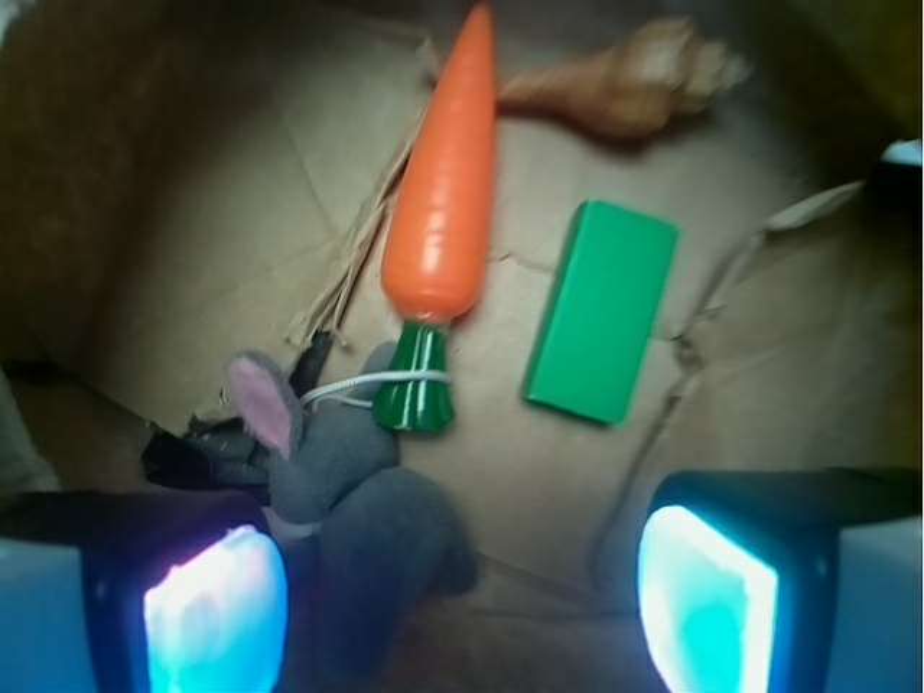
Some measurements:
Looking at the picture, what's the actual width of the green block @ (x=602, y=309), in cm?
3.1 cm
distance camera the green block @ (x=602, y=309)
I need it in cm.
The green block @ (x=602, y=309) sits about 13.8 cm away.
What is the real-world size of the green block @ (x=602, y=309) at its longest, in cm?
Looks like 6.2 cm.
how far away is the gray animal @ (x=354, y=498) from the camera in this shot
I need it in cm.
Estimated at 12.0 cm.
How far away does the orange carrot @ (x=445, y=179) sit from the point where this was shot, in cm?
That's 13.3 cm.
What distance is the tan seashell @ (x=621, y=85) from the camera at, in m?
Depth: 0.135 m.
